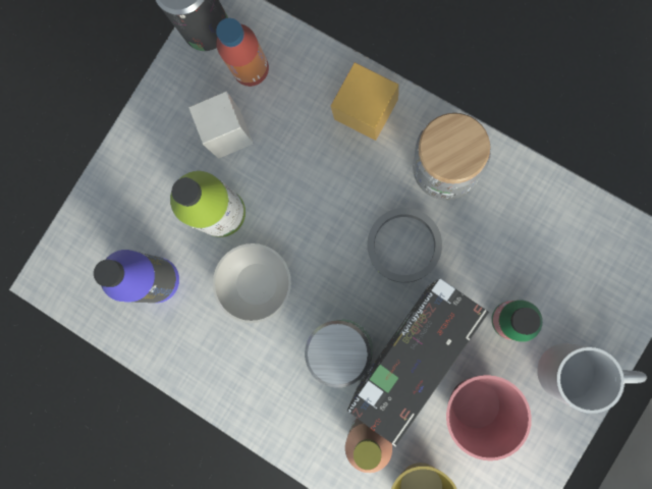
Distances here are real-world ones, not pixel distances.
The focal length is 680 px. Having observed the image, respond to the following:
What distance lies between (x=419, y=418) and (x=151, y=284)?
36.5cm

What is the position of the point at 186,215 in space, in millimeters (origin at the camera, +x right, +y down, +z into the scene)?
(-157, -33, 765)

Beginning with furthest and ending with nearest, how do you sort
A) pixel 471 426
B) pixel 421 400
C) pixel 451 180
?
pixel 471 426
pixel 451 180
pixel 421 400

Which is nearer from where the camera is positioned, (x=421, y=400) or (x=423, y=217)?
(x=421, y=400)

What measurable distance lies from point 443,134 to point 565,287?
0.837ft

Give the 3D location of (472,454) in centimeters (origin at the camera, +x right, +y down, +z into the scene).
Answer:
(15.6, 22.5, 72.5)

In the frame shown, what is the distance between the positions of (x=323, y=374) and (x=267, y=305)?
153mm

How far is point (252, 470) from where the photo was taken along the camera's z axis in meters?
1.470

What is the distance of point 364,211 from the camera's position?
87.5cm

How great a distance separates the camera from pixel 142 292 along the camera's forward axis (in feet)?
2.546

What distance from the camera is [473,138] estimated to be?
0.759 metres

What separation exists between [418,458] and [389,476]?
4.1cm

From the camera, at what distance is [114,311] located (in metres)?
0.893

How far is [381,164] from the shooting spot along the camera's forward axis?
87.9 centimetres

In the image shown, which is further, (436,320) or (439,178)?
(439,178)

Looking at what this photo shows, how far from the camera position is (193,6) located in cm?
79.6

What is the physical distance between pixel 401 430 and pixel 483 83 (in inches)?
41.43

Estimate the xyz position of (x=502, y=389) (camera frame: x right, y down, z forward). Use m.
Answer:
(0.205, 0.168, 0.787)

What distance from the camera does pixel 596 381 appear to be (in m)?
0.812

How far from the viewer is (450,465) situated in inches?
32.84

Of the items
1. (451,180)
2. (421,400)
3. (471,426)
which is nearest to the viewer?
(421,400)

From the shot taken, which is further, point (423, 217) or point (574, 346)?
point (423, 217)

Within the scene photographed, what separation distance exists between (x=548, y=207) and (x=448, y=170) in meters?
0.176
